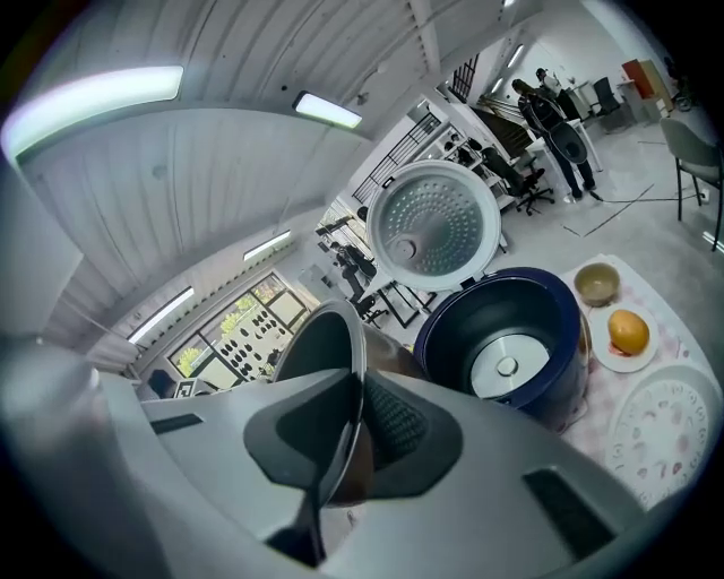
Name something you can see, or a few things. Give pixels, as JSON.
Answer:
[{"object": "small bowl", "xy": [597, 283]}, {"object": "saucer", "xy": [627, 331]}, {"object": "dark blue rice cooker", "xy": [516, 338]}, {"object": "white round tray", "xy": [666, 435]}]

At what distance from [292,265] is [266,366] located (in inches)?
107.67

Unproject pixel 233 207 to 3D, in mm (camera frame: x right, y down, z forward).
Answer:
(-1690, -1069, 1789)

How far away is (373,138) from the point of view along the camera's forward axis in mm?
2553

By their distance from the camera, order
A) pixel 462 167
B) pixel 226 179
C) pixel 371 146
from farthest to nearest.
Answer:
1. pixel 371 146
2. pixel 226 179
3. pixel 462 167

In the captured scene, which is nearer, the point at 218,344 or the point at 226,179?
the point at 226,179

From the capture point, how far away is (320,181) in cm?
297.0

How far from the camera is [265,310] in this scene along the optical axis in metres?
4.041

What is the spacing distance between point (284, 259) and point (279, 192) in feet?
7.833

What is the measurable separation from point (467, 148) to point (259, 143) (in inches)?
107.20

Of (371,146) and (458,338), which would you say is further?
(371,146)

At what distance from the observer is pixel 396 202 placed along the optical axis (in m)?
0.328

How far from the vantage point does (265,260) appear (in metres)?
4.128

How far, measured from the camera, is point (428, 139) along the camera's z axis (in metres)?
2.174

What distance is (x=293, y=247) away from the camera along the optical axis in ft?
15.186

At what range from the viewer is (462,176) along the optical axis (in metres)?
0.250

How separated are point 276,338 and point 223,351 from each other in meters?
1.307

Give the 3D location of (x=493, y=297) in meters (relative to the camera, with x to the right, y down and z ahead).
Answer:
(0.279, 0.019, 0.310)
